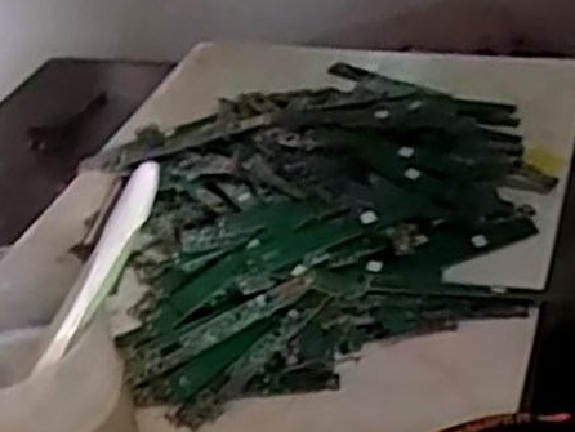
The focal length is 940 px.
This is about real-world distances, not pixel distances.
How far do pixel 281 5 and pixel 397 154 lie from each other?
93.6 centimetres

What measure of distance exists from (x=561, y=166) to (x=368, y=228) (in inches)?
5.51

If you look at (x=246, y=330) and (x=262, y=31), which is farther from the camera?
(x=262, y=31)

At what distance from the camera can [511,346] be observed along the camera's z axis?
1.422 ft

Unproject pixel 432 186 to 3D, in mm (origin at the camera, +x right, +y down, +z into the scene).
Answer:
(77, -16, 498)

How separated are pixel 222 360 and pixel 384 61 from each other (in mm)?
294

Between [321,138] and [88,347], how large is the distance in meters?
0.229

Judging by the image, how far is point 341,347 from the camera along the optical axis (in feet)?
1.439

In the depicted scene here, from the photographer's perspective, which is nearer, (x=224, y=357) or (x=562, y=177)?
(x=224, y=357)

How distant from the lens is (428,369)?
432mm

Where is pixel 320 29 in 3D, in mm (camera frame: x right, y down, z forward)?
(50, -284, 1440)

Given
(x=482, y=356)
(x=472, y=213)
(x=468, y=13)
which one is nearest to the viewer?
(x=482, y=356)

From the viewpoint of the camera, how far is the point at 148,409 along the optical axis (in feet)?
1.395

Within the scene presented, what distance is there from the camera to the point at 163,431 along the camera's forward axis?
1.362 ft

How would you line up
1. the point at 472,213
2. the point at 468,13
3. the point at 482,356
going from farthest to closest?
the point at 468,13, the point at 472,213, the point at 482,356

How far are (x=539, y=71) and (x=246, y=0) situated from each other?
844 mm

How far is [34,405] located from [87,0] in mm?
1073

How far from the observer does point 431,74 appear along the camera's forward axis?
0.641 meters

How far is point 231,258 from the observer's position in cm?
46.3

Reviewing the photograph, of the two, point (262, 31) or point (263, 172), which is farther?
point (262, 31)

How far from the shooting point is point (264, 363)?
43.1 cm

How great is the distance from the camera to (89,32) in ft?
4.374

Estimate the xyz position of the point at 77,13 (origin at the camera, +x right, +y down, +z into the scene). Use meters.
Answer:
(-0.290, -0.280, 1.316)
